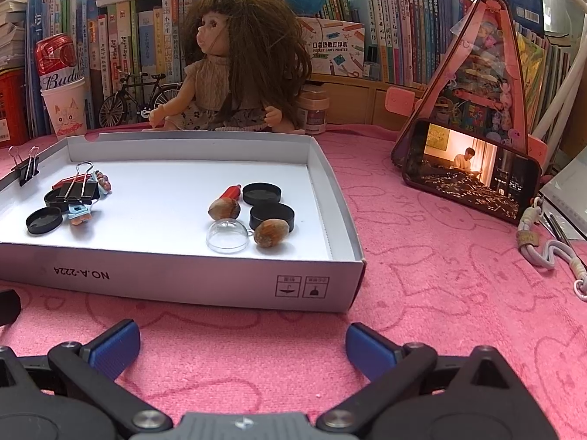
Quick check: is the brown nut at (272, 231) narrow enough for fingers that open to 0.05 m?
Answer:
Yes.
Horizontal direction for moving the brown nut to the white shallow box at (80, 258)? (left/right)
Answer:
Left.
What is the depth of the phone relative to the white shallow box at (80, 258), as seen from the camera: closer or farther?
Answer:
Farther.
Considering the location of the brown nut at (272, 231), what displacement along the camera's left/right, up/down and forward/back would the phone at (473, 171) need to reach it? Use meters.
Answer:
Left: 0.233 m; down: 0.073 m; back: 0.073 m.
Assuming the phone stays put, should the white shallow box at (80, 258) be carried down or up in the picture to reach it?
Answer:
Up.
